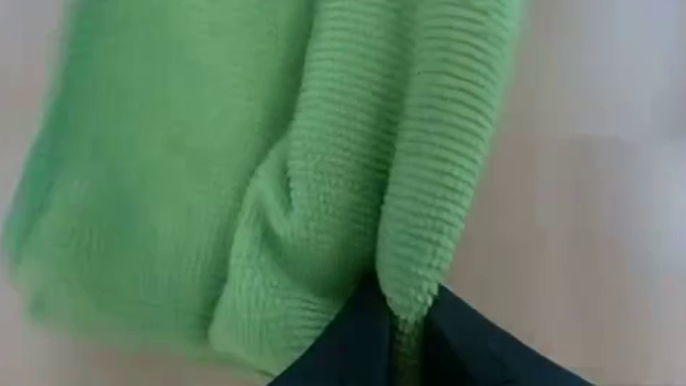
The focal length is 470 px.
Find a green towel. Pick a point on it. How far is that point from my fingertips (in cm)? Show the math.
Where the fingertips would meet: pixel (395, 296), depth ≈ 11.0 cm
Green towel: pixel (252, 168), depth ≈ 10.6 cm
Ahead = object depth - fingertip depth = 10.6 - 11.0 = -0.4 cm
Right of the fingertips ≈ -3.2 cm
Down from the fingertips ≈ -2.9 cm
Total distance = √(ahead² + right² + down²) = √((-0.4)² + (-3.2)² + (-2.9)²) = 4.3 cm
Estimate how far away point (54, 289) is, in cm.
10.2
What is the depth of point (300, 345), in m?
0.099
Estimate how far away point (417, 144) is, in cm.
9.0
